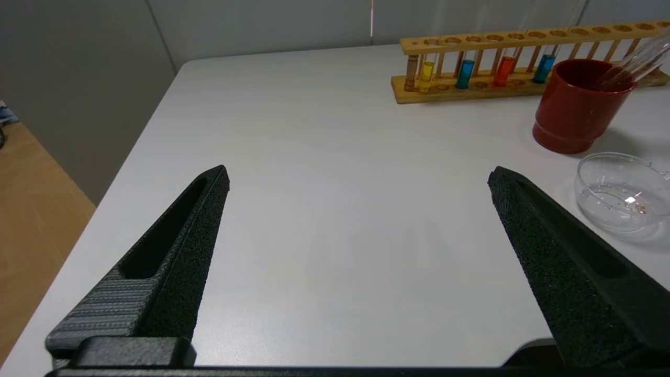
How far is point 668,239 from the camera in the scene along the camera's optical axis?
12.90 inches

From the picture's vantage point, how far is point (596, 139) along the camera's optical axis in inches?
15.93

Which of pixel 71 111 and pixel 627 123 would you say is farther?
pixel 71 111

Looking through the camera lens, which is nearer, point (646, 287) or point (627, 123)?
point (646, 287)

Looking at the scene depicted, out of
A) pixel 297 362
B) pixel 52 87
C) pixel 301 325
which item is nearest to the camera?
pixel 297 362

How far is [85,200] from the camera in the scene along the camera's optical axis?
1537mm

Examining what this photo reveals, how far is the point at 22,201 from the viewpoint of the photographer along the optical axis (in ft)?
5.201

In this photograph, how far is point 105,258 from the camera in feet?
1.163

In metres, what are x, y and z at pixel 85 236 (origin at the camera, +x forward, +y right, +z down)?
(0.378, -0.279, 0.057)

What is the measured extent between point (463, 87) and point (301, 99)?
0.250 meters

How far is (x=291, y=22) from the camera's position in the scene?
0.652m

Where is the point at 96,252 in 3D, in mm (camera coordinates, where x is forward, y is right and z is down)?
(360, -254, 71)

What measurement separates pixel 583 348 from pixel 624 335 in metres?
0.013

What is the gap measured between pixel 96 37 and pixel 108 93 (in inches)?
5.18

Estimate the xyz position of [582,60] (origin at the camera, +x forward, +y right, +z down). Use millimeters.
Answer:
(402, 302, -151)

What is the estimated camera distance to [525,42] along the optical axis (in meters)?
0.455

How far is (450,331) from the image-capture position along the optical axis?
28.1 centimetres

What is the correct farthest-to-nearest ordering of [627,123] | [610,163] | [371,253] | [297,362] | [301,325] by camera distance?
[627,123] > [610,163] > [371,253] > [301,325] > [297,362]

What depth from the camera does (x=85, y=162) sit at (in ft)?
2.912

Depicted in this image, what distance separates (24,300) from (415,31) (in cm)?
156.4

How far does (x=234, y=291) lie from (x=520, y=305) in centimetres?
25.8

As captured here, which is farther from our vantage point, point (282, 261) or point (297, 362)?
point (282, 261)

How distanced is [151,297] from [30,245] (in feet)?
5.904
